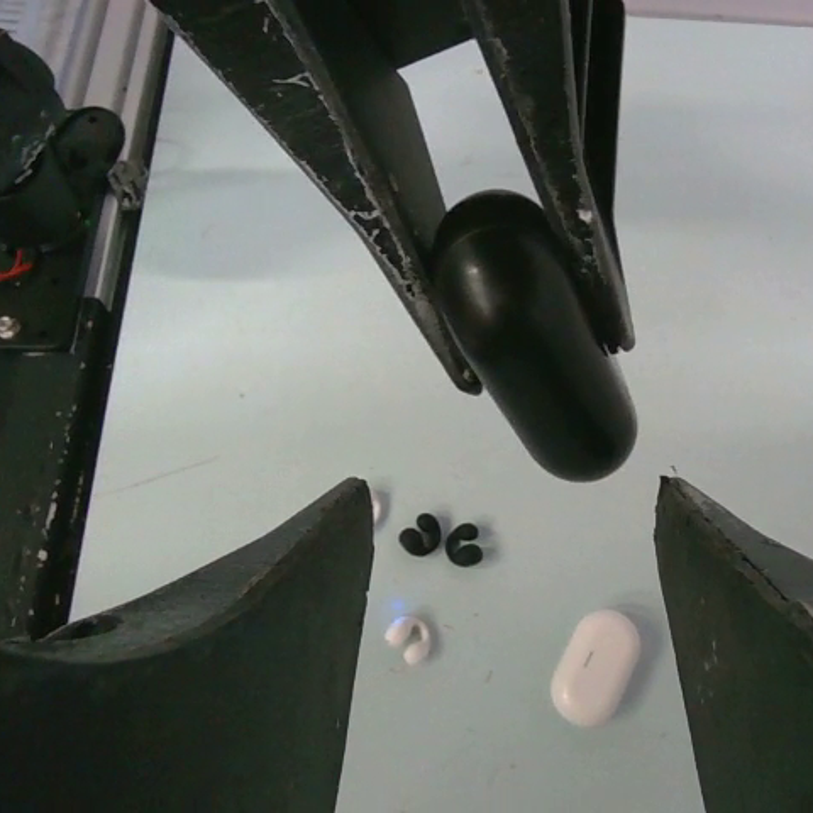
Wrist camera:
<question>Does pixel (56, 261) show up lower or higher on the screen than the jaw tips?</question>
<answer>higher</answer>
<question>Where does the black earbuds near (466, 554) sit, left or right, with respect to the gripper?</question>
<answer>left</answer>
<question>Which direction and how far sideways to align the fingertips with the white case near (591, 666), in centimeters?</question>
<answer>4.4 to the right</answer>
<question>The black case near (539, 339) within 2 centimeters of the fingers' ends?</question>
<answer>no</answer>
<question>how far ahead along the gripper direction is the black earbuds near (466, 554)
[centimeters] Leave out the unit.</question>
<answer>13.3</answer>
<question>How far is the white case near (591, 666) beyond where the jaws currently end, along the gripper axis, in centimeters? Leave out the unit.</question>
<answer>6.8</answer>
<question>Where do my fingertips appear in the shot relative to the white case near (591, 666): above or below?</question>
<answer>above</answer>
